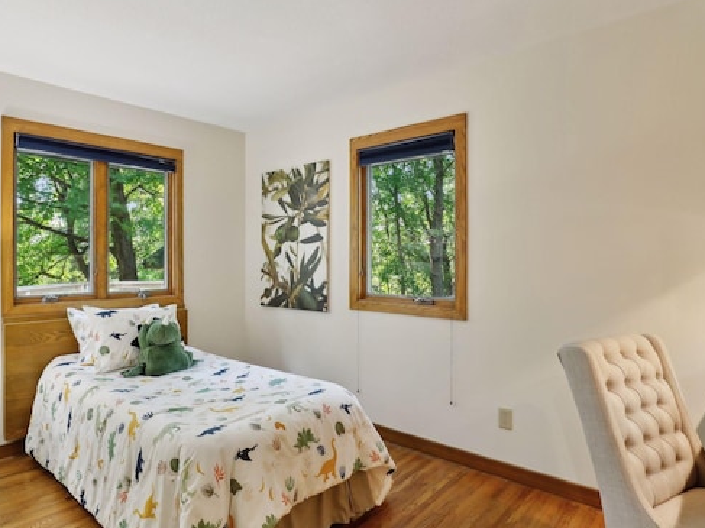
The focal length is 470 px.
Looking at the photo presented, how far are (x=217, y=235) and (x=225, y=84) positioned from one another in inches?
51.5

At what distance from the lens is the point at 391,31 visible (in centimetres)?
249

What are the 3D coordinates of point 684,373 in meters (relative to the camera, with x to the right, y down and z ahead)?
(1.50, 0.50, 2.27)

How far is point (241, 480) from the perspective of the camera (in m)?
1.69

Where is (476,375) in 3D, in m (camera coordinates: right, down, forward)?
(0.73, 0.66, 2.85)

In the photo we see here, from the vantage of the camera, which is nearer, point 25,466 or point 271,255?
point 25,466

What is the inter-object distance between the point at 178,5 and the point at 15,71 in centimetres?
142

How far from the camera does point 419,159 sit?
3209 mm

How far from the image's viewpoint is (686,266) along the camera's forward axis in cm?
227

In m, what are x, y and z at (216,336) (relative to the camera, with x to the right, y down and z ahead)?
(-1.18, 0.63, 3.94)

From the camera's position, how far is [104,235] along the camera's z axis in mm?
3254

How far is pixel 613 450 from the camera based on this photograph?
4.89ft

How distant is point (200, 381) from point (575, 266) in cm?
208

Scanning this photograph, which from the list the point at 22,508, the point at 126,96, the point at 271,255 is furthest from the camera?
the point at 271,255

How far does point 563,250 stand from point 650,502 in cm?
134

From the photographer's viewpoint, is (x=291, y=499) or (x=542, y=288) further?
(x=542, y=288)

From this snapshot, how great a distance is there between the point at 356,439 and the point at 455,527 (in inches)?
24.0

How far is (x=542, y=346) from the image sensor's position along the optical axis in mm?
2632

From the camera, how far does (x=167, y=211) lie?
145 inches

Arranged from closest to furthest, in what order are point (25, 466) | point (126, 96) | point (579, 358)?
1. point (579, 358)
2. point (25, 466)
3. point (126, 96)

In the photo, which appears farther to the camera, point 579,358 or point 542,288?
point 542,288

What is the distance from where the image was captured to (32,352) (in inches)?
111

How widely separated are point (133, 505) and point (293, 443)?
689 mm
